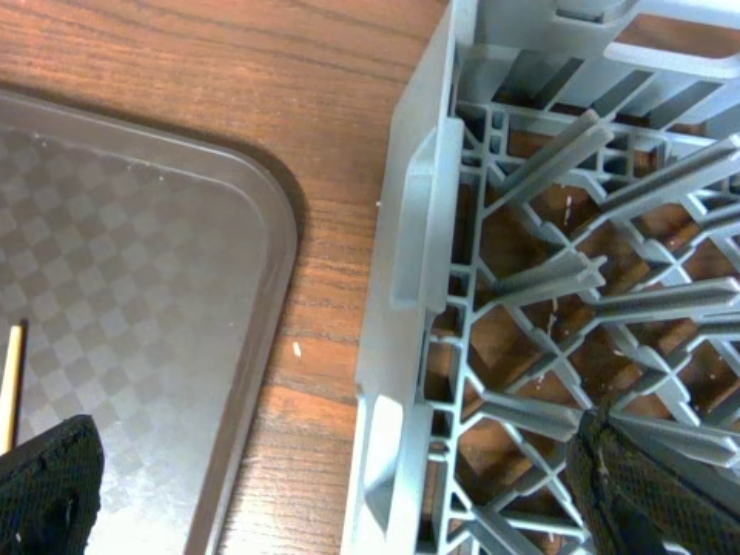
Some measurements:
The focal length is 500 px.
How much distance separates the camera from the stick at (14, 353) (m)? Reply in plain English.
The scene depth at the stick at (14, 353) is 0.242 m.
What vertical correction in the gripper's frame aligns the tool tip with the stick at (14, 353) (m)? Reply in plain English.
The up/down move of the end effector in its own frame that lines it up with the stick at (14, 353) is 0.064 m down.
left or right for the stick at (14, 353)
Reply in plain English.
The stick at (14, 353) is positioned to the gripper's left.
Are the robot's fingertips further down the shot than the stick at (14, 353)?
Yes.
